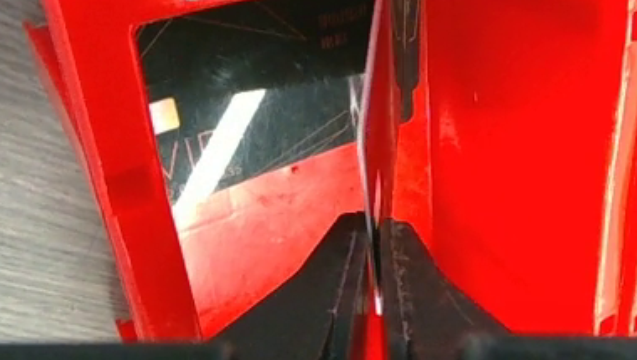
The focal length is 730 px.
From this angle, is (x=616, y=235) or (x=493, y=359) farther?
(x=616, y=235)

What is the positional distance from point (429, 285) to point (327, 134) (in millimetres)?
114

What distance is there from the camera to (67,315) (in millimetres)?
214

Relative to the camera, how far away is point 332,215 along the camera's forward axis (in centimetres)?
22.7

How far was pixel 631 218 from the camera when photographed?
0.585ft

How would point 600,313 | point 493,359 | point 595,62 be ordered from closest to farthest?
point 493,359
point 595,62
point 600,313

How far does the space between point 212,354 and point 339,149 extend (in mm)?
182

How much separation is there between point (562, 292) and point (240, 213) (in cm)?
9.4

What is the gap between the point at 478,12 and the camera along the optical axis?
0.630 ft

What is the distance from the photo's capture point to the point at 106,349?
35 millimetres

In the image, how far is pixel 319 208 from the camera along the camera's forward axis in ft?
0.73

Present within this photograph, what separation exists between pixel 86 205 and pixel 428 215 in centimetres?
11.5

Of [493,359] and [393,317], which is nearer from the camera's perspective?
[493,359]

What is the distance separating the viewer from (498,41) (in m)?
0.19

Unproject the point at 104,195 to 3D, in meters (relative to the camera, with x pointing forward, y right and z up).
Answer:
(0.114, -0.032, -0.002)

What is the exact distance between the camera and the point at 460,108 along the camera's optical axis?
0.710ft

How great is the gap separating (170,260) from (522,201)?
11.6 centimetres

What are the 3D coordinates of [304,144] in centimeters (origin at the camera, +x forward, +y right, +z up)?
(20.9, -0.4, 1.0)

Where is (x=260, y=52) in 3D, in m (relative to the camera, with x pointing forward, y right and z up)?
(0.188, -0.015, 0.033)

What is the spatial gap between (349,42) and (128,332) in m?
0.11

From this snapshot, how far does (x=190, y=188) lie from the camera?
0.20 meters

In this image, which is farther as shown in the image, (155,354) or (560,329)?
(560,329)

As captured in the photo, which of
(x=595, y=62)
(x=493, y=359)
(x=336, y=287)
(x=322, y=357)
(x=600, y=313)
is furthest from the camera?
(x=600, y=313)
